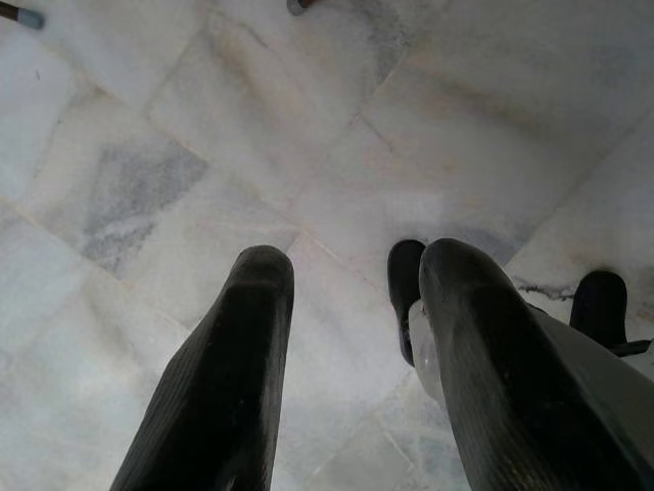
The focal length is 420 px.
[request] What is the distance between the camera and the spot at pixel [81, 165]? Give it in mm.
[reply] 674 millimeters
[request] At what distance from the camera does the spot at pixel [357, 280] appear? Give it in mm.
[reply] 645 millimeters
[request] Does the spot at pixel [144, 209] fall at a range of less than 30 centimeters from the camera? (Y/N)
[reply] N
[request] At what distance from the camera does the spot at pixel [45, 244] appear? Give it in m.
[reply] 0.690 meters
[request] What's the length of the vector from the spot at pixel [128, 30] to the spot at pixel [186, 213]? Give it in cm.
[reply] 31.2 centimeters
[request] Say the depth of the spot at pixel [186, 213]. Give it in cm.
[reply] 66.3 centimeters
